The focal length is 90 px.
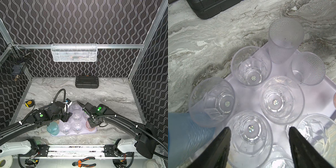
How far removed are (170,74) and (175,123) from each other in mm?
230

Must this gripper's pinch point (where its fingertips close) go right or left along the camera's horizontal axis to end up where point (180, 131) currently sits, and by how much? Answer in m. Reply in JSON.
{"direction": "left", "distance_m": 0.103}

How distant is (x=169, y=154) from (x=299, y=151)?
0.139m

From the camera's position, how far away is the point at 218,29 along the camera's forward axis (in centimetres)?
33.0

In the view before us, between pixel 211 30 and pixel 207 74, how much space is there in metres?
0.153

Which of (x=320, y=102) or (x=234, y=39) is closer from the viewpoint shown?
(x=320, y=102)

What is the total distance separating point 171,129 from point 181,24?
0.370 metres

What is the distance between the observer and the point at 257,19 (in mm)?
328

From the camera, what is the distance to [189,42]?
32.6cm

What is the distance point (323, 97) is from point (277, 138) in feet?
0.533

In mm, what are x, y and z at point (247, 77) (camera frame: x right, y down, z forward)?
(-11, -18, 271)

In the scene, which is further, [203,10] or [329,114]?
[203,10]

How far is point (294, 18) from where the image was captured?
1.034 feet

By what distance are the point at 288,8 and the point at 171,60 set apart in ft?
1.425

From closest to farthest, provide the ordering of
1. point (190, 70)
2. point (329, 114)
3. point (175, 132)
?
point (175, 132) < point (329, 114) < point (190, 70)

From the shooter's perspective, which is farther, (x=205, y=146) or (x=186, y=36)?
(x=186, y=36)

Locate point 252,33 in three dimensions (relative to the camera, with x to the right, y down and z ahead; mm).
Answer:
(2, -161, 315)

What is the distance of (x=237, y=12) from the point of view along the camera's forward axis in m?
0.342

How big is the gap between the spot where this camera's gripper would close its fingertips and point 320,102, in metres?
0.230

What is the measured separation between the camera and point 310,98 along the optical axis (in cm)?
24.7

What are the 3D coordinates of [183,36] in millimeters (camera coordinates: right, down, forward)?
(-230, -152, 335)

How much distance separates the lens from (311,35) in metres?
0.293

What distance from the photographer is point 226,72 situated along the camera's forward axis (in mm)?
290

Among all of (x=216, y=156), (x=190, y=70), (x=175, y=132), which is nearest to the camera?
(x=216, y=156)

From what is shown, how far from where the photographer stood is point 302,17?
1.028ft

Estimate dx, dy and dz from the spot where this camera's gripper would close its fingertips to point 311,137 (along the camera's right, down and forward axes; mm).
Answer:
(140, 77, 129)

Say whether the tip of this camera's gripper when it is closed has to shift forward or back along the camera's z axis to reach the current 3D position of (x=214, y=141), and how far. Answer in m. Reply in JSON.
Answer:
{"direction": "back", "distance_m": 0.018}
